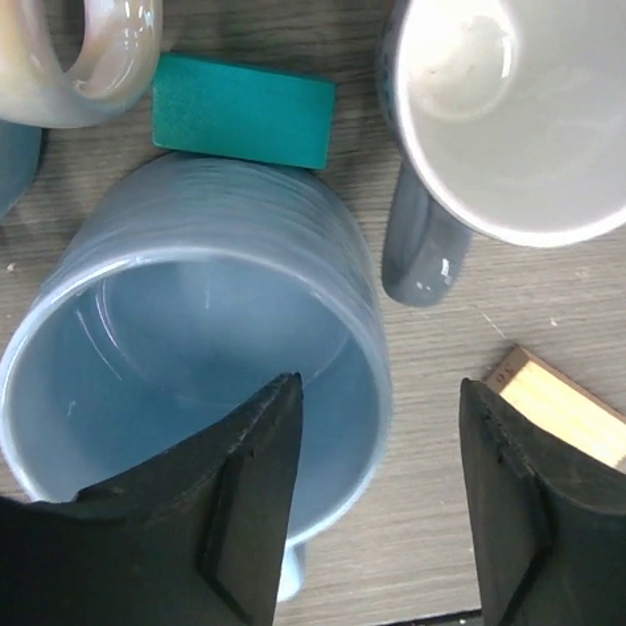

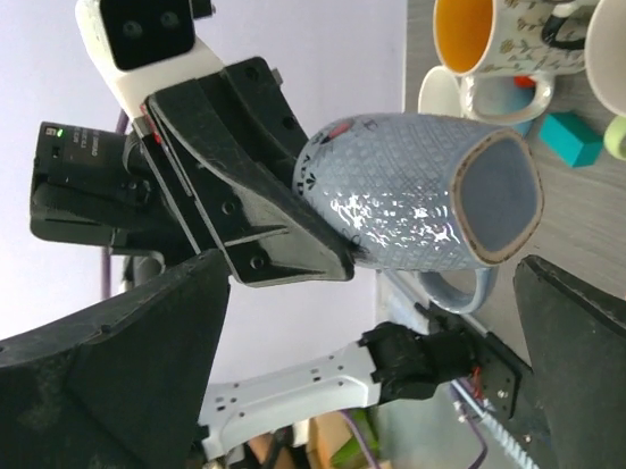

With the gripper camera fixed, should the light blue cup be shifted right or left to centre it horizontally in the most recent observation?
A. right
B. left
B.
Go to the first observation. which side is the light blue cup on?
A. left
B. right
A.
